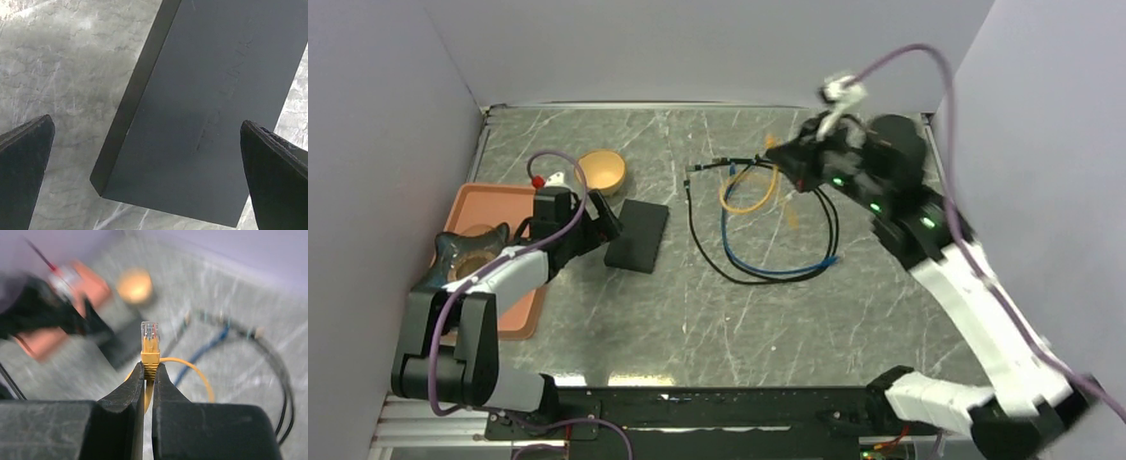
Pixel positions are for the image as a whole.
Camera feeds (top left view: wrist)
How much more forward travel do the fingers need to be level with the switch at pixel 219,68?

2.0 inches forward.

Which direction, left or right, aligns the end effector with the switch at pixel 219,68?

My answer: right.

